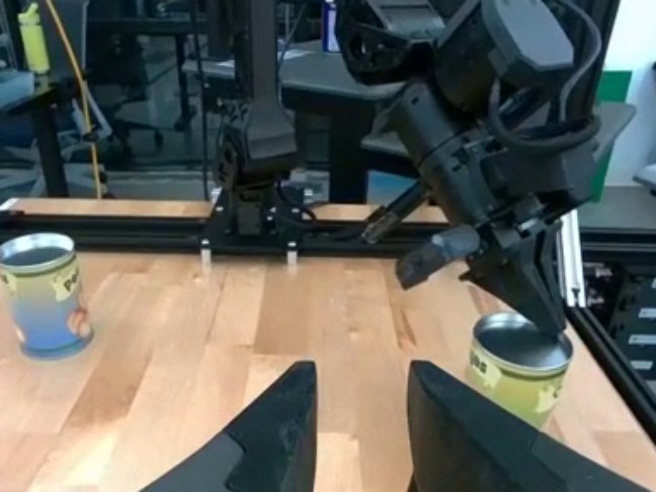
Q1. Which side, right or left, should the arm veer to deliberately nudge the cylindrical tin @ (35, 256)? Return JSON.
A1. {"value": "left"}

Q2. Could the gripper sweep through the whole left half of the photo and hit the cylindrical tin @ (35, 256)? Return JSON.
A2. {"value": "yes"}

